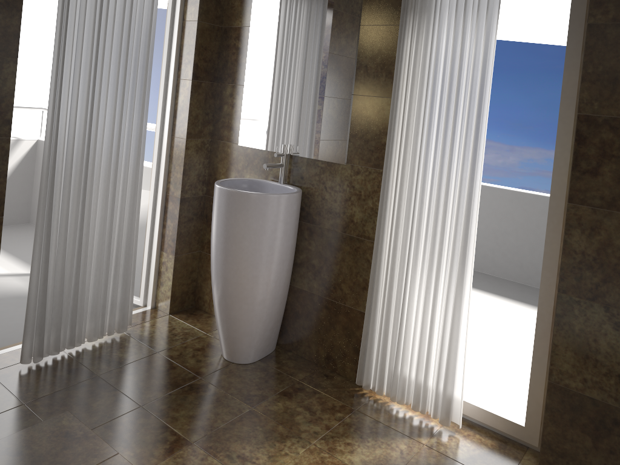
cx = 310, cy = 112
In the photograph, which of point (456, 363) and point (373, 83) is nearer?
point (456, 363)

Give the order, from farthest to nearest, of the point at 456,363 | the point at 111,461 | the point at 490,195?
the point at 490,195, the point at 456,363, the point at 111,461

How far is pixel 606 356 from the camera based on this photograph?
197cm

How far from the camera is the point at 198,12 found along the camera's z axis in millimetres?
3141

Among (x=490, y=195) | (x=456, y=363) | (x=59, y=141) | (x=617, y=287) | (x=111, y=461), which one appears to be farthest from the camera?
(x=490, y=195)

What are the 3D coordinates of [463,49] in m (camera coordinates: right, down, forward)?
(0.68, -0.28, 2.32)

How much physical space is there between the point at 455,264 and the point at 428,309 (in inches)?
9.6

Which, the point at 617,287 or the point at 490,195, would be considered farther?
the point at 490,195

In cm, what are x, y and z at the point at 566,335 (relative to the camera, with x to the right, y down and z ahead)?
(101, 87, 205)

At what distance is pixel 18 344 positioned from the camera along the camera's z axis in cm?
265

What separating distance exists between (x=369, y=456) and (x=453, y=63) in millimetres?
1651

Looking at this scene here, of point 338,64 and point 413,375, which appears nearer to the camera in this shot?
point 413,375

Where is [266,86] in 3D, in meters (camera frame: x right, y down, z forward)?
(-0.25, -0.15, 3.04)

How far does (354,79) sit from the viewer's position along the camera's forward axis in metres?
2.69

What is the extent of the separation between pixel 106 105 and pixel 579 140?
7.19 ft

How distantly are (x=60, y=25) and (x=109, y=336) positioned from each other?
166 cm

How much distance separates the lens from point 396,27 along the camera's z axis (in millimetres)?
2564

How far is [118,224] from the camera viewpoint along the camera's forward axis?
2786 mm

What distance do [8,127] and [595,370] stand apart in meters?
2.62

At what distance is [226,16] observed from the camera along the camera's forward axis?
3.28 m

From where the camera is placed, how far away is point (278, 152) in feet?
9.76

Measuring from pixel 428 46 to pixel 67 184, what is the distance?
184cm

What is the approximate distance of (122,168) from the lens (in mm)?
2800
